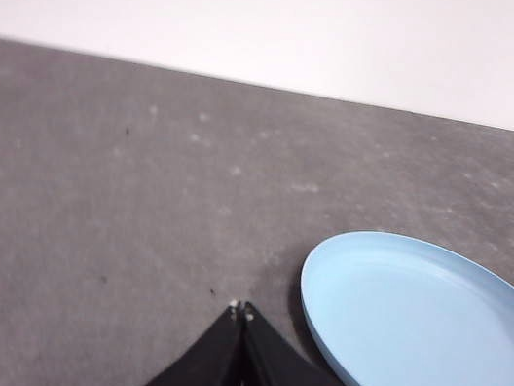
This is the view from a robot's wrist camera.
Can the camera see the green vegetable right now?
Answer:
nope
From the gripper's perspective, how far above or below its aim is the plate seen at 428,329?
Answer:
Looks like 11 cm down.
